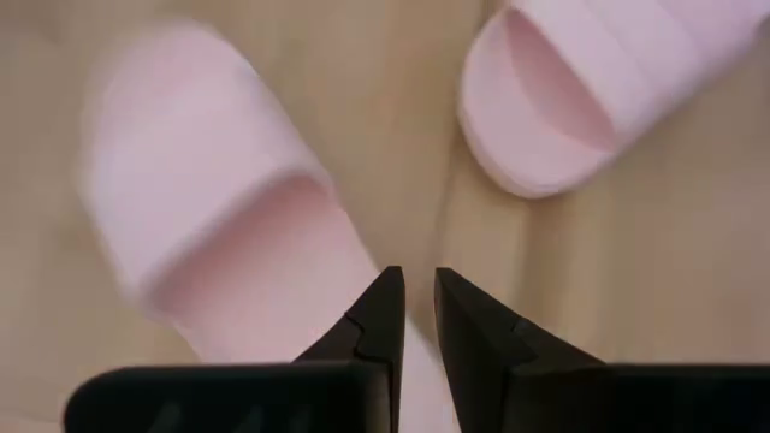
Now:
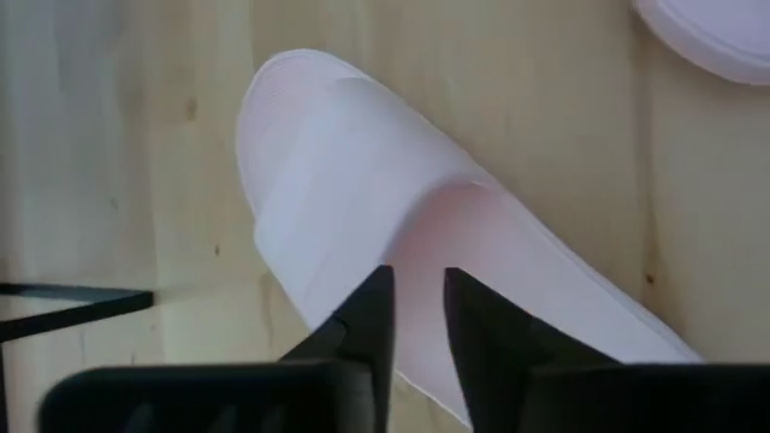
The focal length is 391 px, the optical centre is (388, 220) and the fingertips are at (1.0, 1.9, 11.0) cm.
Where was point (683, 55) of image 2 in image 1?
[481, 164]
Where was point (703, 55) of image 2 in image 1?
[493, 169]
